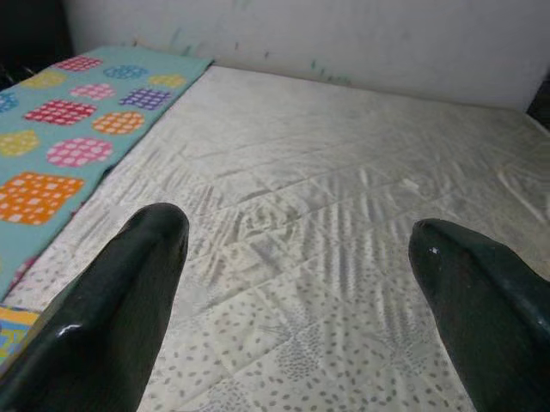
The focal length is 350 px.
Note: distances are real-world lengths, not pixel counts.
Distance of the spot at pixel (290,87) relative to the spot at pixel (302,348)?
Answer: 94.6 cm
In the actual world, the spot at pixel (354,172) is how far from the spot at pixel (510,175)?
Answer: Roughly 42.3 cm in a straight line.
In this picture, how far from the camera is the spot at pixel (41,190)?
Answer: I'd estimate 60.6 cm.
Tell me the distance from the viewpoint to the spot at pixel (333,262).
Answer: It's 55.7 cm away.
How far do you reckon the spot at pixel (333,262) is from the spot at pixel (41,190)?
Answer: Somewhere around 51.5 cm.
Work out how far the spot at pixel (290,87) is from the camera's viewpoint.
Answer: The camera is 118.2 cm from the spot at pixel (290,87).
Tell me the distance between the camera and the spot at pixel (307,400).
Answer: Estimated at 38.3 cm.
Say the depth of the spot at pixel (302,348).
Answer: It's about 43.1 cm away.
